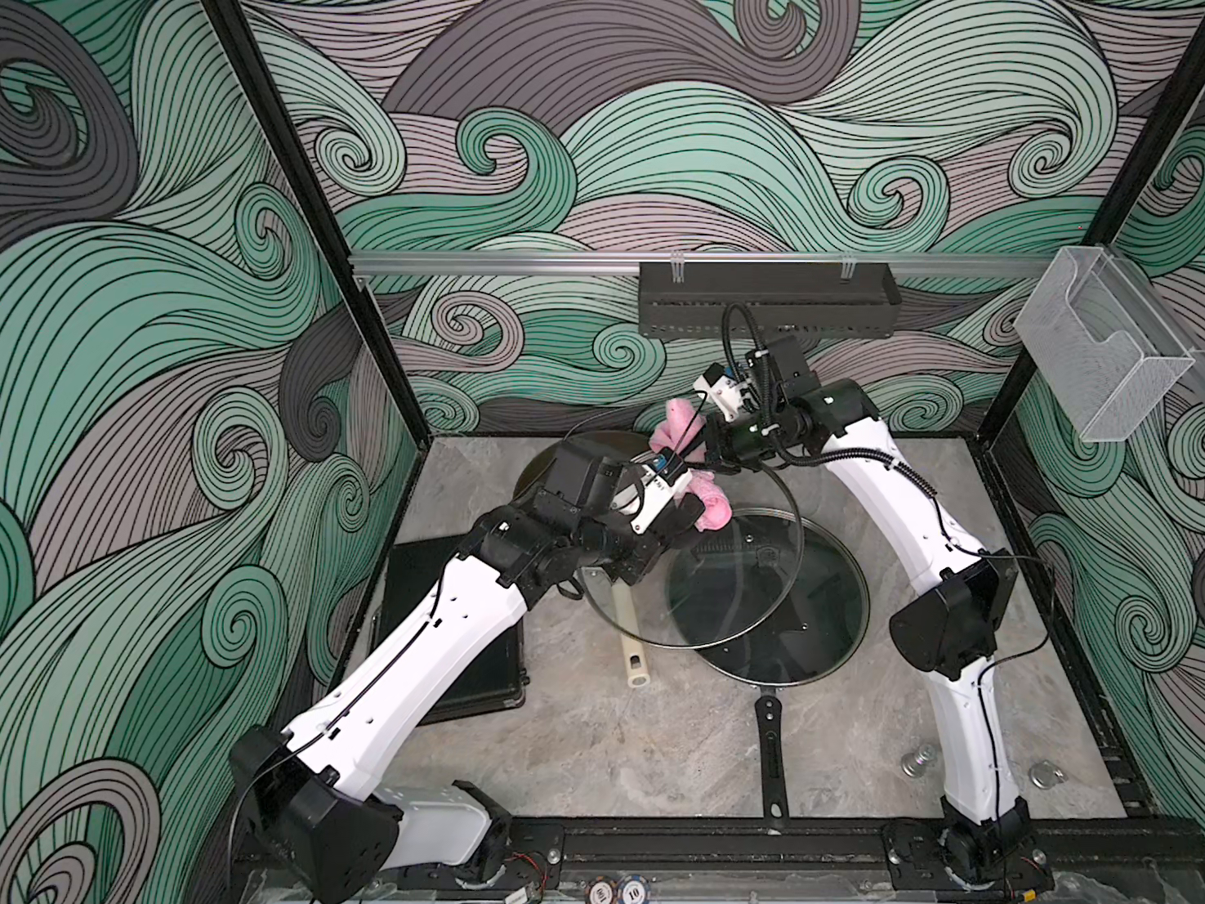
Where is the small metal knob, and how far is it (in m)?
(912, 764), 0.804 m
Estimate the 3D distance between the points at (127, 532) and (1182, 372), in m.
1.236
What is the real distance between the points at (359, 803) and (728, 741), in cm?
54.5
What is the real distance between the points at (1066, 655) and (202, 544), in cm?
122.6
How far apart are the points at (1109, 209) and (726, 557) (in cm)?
79.3
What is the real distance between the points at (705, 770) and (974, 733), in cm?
36.7
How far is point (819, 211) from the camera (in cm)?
92.3
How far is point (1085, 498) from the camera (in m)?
0.993
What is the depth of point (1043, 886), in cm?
72.2
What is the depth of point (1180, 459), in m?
0.806
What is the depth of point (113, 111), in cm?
59.9
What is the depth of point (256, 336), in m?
0.796
